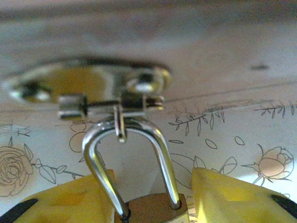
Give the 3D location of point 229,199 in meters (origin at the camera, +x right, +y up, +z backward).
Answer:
(0.033, -0.036, -0.073)

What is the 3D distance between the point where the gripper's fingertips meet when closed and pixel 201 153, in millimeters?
29

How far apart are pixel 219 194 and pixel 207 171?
1.9 cm

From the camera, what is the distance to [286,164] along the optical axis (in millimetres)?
95

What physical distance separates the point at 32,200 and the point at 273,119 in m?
0.12

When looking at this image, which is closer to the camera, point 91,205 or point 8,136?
point 91,205

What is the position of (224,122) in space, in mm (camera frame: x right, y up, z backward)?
(41, -6, -100)

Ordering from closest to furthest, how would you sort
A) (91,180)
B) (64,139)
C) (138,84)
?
(138,84)
(91,180)
(64,139)

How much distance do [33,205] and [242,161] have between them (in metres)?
0.10

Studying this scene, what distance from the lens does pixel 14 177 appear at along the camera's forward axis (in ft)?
0.32

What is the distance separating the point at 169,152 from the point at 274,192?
0.158ft

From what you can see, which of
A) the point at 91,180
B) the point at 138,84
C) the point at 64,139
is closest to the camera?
the point at 138,84

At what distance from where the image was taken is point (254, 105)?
9.3 cm

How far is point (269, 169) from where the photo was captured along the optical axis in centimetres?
9.5

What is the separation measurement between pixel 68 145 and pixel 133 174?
40 mm

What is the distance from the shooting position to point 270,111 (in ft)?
0.33

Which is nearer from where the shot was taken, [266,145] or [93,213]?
[93,213]

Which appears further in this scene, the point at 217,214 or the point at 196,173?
the point at 196,173

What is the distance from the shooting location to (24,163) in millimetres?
99

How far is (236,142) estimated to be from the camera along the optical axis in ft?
0.32

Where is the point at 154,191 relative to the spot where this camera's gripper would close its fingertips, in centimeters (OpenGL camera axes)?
(0.0, -0.7, -0.1)

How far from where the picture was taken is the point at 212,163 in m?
0.10

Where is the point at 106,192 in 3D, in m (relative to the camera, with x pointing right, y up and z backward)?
(-0.017, -0.031, -0.070)

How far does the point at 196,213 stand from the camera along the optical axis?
88 millimetres

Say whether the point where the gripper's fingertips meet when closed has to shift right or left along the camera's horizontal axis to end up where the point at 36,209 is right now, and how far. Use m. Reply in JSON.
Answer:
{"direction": "left", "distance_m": 0.040}
